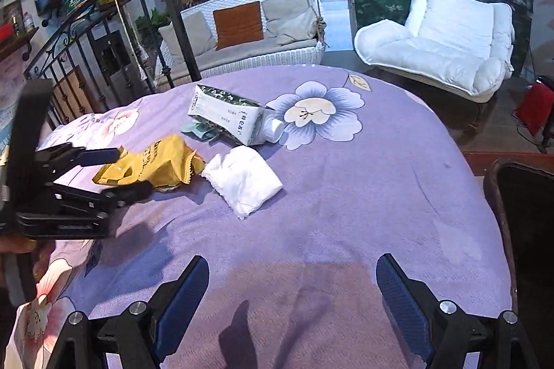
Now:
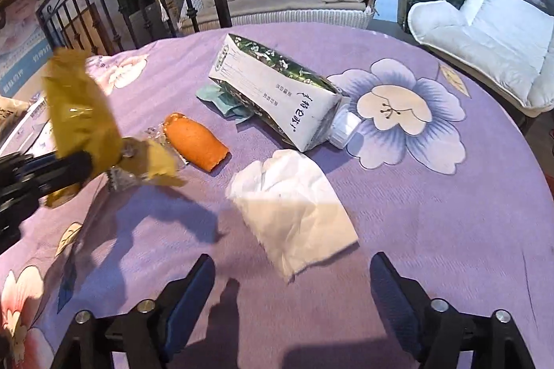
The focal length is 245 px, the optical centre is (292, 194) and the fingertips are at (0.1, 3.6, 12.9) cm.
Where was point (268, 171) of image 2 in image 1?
[225, 159]
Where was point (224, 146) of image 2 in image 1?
[200, 157]
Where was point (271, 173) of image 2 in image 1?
[227, 160]
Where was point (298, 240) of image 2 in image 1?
[245, 193]
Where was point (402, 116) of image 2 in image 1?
[314, 115]
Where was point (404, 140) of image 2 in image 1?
[315, 128]
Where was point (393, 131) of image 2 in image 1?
[307, 125]
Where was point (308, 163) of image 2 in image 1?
[249, 150]
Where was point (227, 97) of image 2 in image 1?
[201, 127]
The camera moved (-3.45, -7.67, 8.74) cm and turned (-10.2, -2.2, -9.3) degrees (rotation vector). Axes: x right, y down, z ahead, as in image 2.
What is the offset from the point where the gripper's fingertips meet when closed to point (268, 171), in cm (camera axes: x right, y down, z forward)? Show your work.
Same point in image 1: (225, 159)
Lens distortion: small
Without the rotation = (225, 159) rotated by (10.2, 2.2, 9.3) degrees = (243, 103)
Parallax in y = 103 − 171 = -68 px
Pixels from centre = 103 − 194 = -91 px
Depth = (focal length × move down − pixels from centre × move ahead) / parallax = (245 × (-7.67) − (-91) × 8.74) / (-68) = (-1879.15 − (-795.34)) / (-68) = -1083.81 / (-68) = 15.9 cm
Right of the camera = (x − centre x) × depth / focal length = (268 − 292) × 15.9 / 245 = -1.6 cm
Down from the camera = (y − centre y) × depth / focal length = (171 − 194) × 15.9 / 245 = -1.5 cm
Offset = (right, down, depth) − fingertips = (-1.6, -1.5, 15.9) − (0.1, 3.6, 12.9) = (-1.7, -5.1, 3.0) cm
If I closed now, would that point be between the fingertips? no
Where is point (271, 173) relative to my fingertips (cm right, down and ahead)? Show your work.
Same point in image 1: (227, 160)
Lens distortion: small
Without the rotation = (227, 160) rotated by (10.2, 2.2, 9.3) degrees = (244, 105)
Parallax in y = 105 − 173 = -68 px
Pixels from centre = 105 − 194 = -89 px
Depth = (focal length × move down − pixels from centre × move ahead) / parallax = (245 × (-7.67) − (-89) × 8.74) / (-68) = (-1879.15 − (-777.86)) / (-68) = -1101.29 / (-68) = 16.2 cm
Right of the camera = (x − centre x) × depth / focal length = (271 − 292) × 16.2 / 245 = -1.4 cm
Down from the camera = (y − centre y) × depth / focal length = (173 − 194) × 16.2 / 245 = -1.4 cm
Offset = (right, down, depth) − fingertips = (-1.4, -1.4, 16.2) − (0.1, 3.6, 12.9) = (-1.5, -5.0, 3.3) cm
If I closed now, would that point be between the fingertips? no
